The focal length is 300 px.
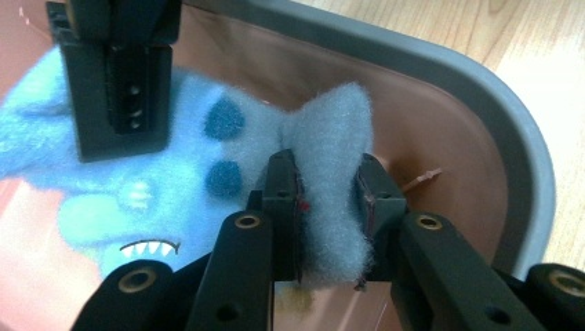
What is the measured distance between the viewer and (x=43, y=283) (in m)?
0.17

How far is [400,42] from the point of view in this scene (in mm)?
80

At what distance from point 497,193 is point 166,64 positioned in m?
0.09

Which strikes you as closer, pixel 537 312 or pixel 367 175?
pixel 537 312

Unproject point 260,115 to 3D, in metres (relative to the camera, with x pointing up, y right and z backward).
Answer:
(0.016, -0.010, -0.092)

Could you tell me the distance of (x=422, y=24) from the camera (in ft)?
0.57

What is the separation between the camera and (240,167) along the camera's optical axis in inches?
3.60

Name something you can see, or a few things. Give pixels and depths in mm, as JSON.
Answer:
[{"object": "blue plush toy", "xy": [140, 181], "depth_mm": 86}]

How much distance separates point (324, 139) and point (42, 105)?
0.09 meters

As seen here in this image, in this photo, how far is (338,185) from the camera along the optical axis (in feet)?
0.28

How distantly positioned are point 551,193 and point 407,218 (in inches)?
1.27

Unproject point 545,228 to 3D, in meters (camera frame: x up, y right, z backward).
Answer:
(-0.014, 0.058, -0.068)

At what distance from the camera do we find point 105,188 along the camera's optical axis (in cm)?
8.5

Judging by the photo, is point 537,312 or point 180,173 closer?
point 537,312

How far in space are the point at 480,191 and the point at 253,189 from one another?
0.07 metres

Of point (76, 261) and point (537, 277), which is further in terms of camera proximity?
point (76, 261)

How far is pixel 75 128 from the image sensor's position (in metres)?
0.07

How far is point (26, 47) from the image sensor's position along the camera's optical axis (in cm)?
18.4
